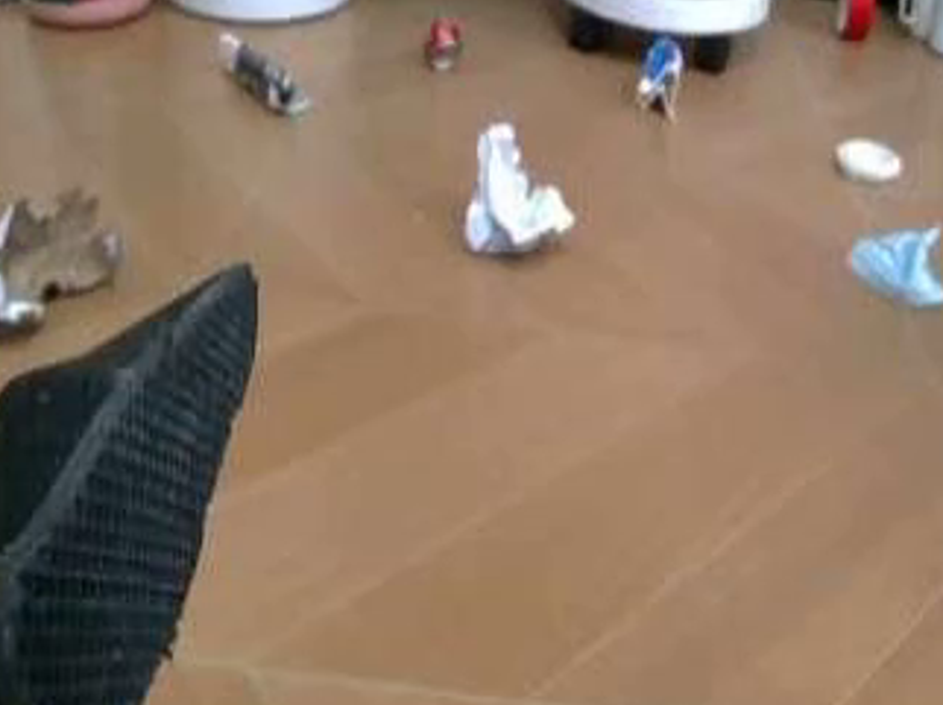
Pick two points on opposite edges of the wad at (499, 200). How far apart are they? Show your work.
Actual size: about 10.8 cm
Opposite edges: (463, 227), (532, 177)
Size in the image = sqrt((532 - 463)^2 + (227 - 177)^2) = 85 px
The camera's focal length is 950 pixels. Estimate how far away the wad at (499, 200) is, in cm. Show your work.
Depth = focal length * actual size / size in the image = 950 * 10.8 / 85 = 120.7 cm
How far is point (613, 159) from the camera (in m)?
1.360
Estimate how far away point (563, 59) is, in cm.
165.6
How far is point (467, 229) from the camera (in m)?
1.109
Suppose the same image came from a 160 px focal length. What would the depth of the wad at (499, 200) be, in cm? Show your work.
Depth = focal length * actual size / size in the image = 160 * 10.8 / 85 = 20.3 cm
